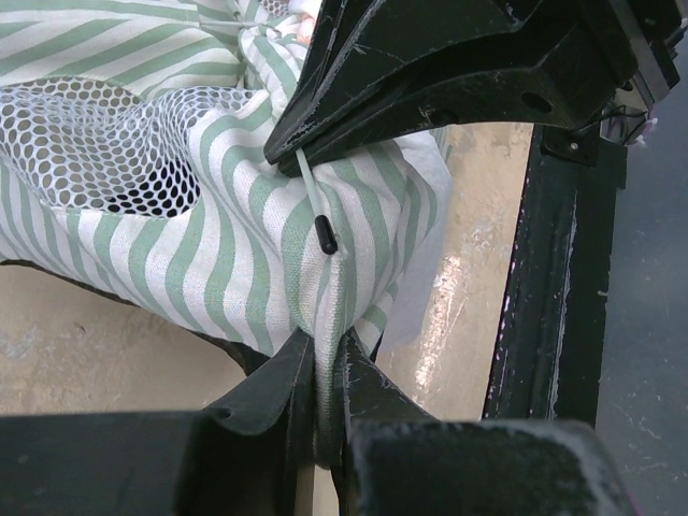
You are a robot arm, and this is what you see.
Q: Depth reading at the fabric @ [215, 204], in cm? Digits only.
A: 17.1
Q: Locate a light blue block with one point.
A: not in view
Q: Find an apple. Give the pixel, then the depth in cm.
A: apple not found
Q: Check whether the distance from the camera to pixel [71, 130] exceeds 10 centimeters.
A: yes
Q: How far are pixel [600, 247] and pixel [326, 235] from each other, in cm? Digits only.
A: 46.0
